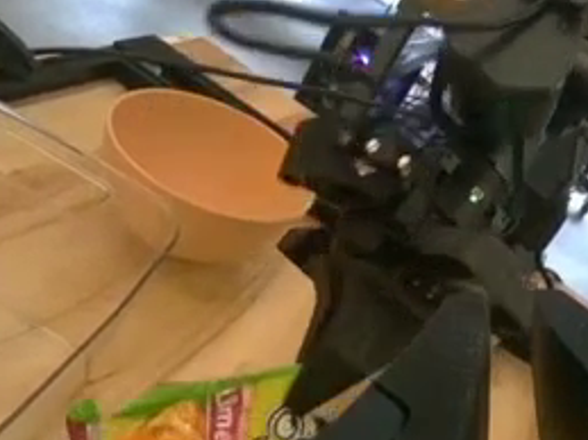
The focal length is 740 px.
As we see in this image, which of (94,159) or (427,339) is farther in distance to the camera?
(94,159)

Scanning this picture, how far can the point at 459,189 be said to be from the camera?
35.8cm

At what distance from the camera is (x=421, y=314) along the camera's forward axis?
35.2 centimetres

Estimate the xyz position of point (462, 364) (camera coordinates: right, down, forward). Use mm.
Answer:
(18, 16, 78)

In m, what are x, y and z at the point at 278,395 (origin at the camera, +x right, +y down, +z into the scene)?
(-0.006, 0.090, 0.392)

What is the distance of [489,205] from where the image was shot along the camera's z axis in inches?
14.28

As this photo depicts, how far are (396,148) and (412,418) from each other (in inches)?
11.40

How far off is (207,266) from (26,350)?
0.152m

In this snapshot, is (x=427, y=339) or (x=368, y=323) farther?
(x=368, y=323)

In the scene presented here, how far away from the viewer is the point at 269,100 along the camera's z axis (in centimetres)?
81.2

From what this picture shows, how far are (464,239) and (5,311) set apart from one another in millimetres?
270

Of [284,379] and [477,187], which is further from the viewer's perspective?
[284,379]

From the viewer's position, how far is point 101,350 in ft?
1.501

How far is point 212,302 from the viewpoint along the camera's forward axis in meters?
0.530

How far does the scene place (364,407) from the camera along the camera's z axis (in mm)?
70

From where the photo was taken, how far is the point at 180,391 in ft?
1.326

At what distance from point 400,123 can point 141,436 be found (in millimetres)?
200

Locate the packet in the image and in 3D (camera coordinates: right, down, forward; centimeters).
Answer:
[187, 429], at (-5.0, 10.4, 38.7)
